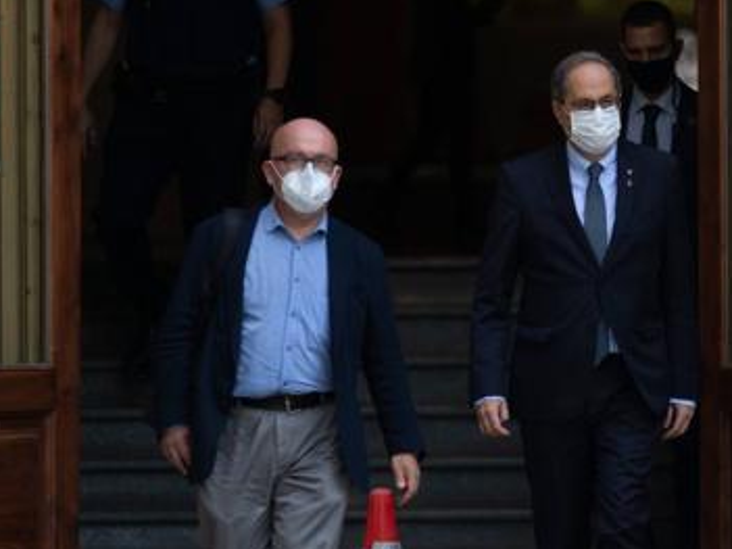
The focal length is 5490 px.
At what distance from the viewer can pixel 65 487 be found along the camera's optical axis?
17687 millimetres

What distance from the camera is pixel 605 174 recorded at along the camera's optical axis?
1699cm

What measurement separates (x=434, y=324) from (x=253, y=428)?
24.7 feet

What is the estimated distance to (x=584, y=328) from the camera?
1666 cm

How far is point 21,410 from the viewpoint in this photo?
17657 millimetres

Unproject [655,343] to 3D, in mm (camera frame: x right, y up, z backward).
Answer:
(888, -211, -16787)

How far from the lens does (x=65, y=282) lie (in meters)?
17.7

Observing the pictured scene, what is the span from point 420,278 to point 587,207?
7.79 metres

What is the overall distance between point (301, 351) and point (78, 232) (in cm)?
221

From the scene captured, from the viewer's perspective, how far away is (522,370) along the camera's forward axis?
55.3ft

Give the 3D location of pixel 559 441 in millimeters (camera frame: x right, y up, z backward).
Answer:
(594, -511, -16793)

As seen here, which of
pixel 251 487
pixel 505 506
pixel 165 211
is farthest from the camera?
pixel 165 211

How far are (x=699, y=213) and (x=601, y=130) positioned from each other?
146cm

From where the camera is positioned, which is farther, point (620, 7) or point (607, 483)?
point (620, 7)

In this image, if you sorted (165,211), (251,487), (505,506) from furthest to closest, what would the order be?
1. (165,211)
2. (505,506)
3. (251,487)

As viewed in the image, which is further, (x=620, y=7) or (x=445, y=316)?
(x=620, y=7)

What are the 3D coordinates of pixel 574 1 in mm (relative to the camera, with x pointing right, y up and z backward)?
(1253, 1642, -32942)

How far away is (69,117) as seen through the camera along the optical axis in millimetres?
17751

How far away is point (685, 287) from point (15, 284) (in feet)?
7.59

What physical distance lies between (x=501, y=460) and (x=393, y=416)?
5.16 m

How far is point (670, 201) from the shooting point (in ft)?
55.6

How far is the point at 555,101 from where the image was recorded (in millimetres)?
17051

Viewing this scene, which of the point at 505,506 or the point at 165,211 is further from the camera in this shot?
the point at 165,211
